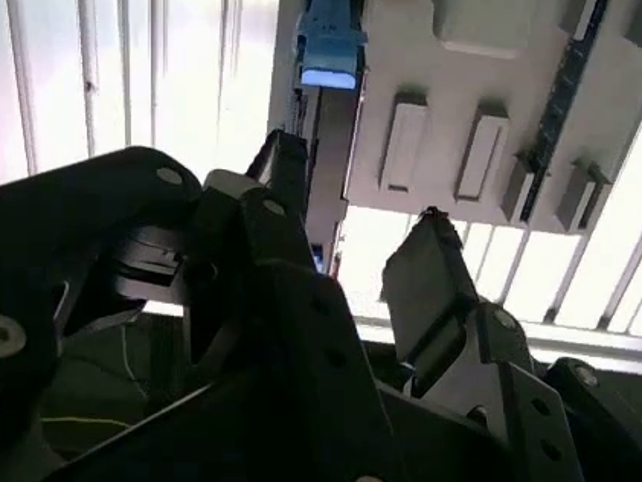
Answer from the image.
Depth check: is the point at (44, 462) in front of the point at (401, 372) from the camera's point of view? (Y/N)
Y

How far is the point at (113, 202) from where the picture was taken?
~3.7 inches

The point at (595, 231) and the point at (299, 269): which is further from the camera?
the point at (595, 231)

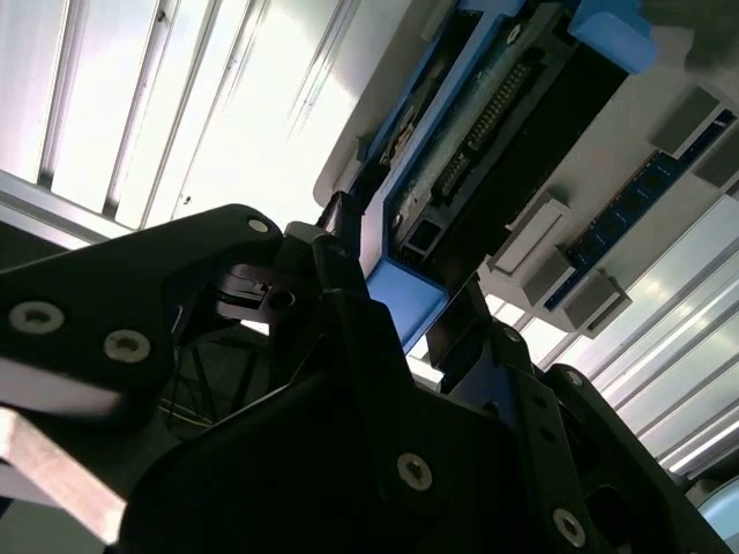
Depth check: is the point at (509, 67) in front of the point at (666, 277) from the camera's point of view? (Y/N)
Y

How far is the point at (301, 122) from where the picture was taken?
~10.2 inches

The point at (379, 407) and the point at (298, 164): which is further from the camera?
the point at (298, 164)

